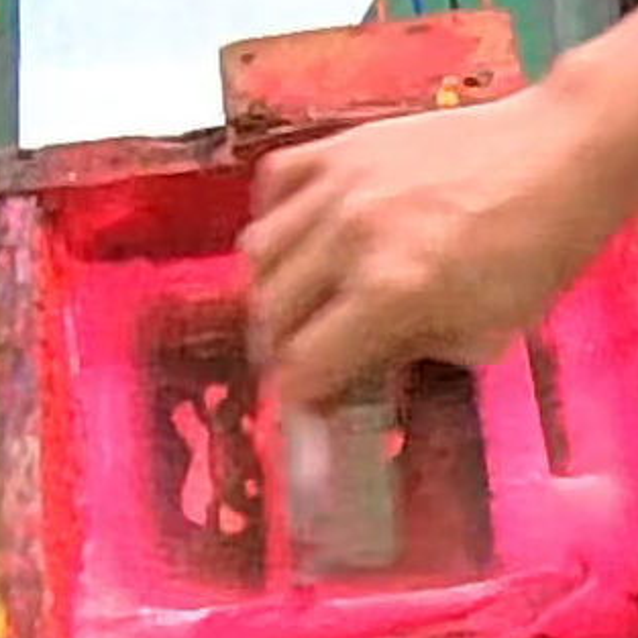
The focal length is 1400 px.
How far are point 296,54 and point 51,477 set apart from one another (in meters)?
0.187

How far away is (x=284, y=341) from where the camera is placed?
0.467 meters

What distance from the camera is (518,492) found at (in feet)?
1.808

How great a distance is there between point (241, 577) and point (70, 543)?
0.066m

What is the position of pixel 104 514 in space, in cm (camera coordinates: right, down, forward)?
(-8.2, 7.5, 56.0)

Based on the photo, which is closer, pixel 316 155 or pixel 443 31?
pixel 316 155

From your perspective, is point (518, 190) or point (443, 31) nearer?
point (518, 190)

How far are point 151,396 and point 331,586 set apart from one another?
0.341ft

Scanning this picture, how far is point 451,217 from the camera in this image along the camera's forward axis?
437 mm

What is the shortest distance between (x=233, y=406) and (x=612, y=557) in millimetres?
161

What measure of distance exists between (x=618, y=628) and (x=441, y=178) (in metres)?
0.200

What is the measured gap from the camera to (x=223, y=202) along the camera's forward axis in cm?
57.1

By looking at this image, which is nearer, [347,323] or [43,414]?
[347,323]

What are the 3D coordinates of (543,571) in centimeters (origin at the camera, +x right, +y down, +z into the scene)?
(8.7, 9.7, 54.3)

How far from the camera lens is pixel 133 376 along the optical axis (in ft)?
1.882

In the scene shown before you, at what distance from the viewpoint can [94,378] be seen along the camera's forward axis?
0.572 metres

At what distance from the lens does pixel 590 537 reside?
544mm

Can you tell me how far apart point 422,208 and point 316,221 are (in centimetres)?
3.8

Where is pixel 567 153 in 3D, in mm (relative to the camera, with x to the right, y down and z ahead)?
(79, -52, 437)

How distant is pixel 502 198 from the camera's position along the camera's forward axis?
0.437m

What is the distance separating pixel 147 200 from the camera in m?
0.567
